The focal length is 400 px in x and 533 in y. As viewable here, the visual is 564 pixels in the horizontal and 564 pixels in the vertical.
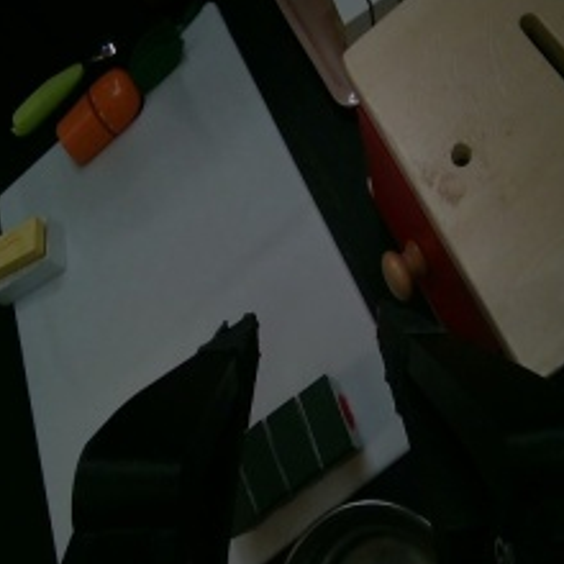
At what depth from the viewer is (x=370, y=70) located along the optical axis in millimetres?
190

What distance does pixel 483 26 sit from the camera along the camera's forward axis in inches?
6.94

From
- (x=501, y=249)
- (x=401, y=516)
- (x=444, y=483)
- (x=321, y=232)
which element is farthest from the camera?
(x=321, y=232)

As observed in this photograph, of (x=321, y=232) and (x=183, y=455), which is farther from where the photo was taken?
(x=321, y=232)

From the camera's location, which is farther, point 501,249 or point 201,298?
point 201,298

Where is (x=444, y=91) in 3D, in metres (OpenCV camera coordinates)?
(0.072, -0.064, 0.175)

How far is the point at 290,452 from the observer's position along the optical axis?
0.764 feet

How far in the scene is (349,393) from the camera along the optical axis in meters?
0.265

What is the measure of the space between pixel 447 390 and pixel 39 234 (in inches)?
14.39

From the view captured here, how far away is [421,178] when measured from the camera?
0.553 ft

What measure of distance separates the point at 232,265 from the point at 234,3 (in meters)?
0.211

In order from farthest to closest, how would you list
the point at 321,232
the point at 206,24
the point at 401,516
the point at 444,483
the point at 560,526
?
1. the point at 206,24
2. the point at 321,232
3. the point at 401,516
4. the point at 444,483
5. the point at 560,526

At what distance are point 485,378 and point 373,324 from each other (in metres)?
0.185

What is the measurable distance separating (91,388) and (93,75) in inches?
9.91

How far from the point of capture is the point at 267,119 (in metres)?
0.346

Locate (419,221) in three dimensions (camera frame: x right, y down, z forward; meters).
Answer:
(0.066, -0.022, 0.190)

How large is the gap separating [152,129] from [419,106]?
283mm

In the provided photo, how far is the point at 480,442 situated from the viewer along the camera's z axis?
0.078 meters

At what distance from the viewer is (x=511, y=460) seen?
0.226ft

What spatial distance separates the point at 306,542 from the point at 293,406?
55 millimetres

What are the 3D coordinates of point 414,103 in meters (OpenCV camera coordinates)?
(0.060, -0.060, 0.178)

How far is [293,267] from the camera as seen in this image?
30.2 centimetres

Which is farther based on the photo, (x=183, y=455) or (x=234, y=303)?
(x=234, y=303)
